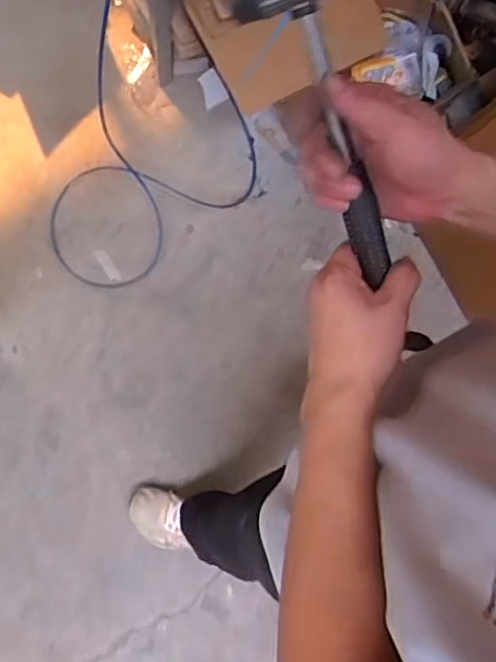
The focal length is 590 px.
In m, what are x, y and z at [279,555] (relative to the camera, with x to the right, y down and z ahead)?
(0.026, 0.221, 0.647)

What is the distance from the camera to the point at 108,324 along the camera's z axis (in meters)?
1.559

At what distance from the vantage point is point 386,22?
4.813 ft

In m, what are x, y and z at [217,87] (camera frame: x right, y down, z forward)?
(-0.086, -0.690, 1.582)

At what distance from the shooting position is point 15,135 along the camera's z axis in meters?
1.533

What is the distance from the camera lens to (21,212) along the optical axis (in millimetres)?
1513

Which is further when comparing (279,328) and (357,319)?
(279,328)

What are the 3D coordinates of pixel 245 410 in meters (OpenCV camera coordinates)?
(-0.014, 0.189, 1.527)

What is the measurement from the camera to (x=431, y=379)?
18.54 inches

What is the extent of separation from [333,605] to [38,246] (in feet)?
4.414

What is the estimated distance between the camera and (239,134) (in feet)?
5.264

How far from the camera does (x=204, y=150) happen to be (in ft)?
5.240

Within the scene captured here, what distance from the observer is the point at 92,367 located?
5.006ft

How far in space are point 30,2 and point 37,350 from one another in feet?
3.611

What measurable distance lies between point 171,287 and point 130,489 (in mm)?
516

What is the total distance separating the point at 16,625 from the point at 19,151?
1189mm

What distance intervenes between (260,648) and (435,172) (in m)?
1.443

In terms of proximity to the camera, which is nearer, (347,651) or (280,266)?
(347,651)

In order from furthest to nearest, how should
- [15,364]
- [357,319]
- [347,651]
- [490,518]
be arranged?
1. [15,364]
2. [357,319]
3. [347,651]
4. [490,518]

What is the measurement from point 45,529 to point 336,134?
1314 mm

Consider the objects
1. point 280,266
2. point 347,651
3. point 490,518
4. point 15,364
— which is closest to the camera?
point 490,518

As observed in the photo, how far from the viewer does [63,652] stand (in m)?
1.444

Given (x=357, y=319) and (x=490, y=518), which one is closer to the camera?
(x=490, y=518)
